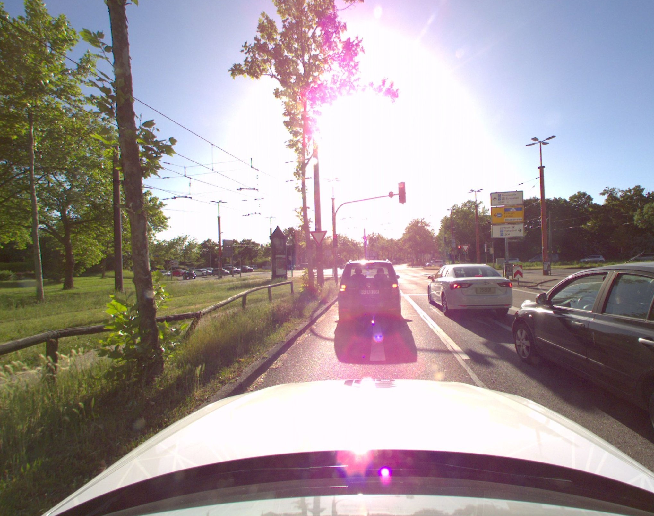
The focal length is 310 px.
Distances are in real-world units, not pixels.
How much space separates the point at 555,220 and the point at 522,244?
25.7ft

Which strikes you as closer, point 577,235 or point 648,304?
point 648,304

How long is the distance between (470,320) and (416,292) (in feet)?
25.1

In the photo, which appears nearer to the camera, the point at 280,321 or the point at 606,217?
the point at 280,321

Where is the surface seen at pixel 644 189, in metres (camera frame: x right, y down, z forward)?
(61.46, -13.06, 53.17)

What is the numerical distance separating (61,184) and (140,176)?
3282 centimetres

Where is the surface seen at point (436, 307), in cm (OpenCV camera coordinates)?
(373, 166, 1015)

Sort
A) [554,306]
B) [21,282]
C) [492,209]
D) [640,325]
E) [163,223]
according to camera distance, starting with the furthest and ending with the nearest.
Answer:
[21,282], [163,223], [492,209], [554,306], [640,325]

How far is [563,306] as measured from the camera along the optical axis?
11.5ft

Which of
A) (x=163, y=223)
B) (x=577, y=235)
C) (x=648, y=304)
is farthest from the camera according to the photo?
(x=577, y=235)

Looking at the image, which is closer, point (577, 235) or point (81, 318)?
point (81, 318)

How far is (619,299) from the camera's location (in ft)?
9.27

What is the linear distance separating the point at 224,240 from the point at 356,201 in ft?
142

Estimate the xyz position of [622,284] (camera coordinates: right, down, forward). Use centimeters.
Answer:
(312, 27, 292)

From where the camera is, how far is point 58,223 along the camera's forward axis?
99.9 feet

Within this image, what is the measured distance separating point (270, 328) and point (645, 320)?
5.77 meters

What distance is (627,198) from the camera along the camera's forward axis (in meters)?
53.4

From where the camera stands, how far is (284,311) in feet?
28.3

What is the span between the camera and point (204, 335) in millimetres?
5104

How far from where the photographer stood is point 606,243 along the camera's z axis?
2156 inches

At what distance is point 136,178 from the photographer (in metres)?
3.92

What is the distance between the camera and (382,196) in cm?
1732

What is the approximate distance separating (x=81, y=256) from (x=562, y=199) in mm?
77469
